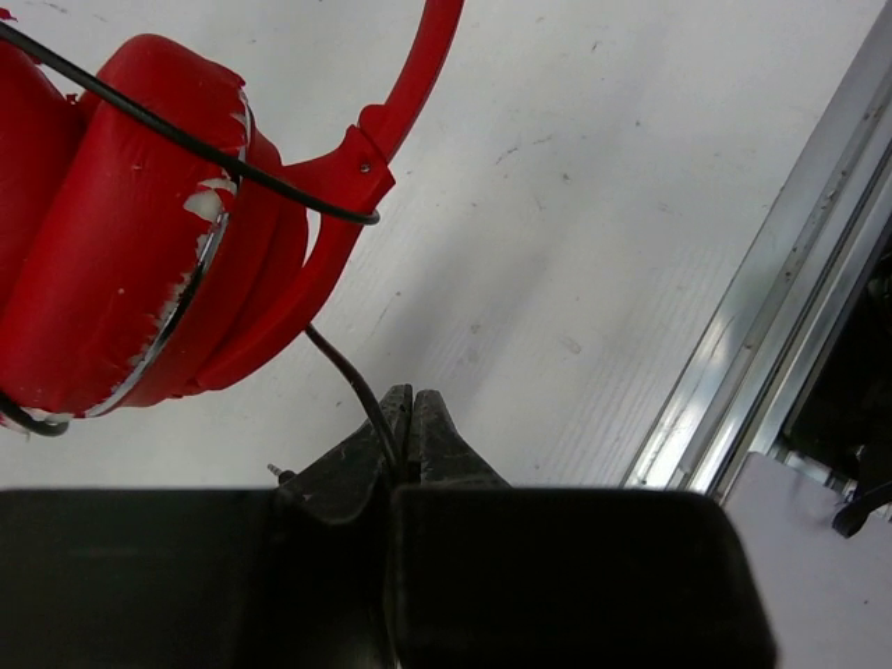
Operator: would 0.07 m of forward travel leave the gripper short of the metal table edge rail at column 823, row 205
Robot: Yes
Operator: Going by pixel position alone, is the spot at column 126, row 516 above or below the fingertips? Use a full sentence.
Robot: The spot at column 126, row 516 appears below the fingertips in the image.
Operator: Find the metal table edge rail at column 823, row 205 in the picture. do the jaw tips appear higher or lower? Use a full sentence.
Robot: The jaw tips are lower in the picture.
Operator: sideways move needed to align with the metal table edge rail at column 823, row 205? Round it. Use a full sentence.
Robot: The left/right displacement of the metal table edge rail at column 823, row 205 relative to the tool tip is 0.22 m to the right.
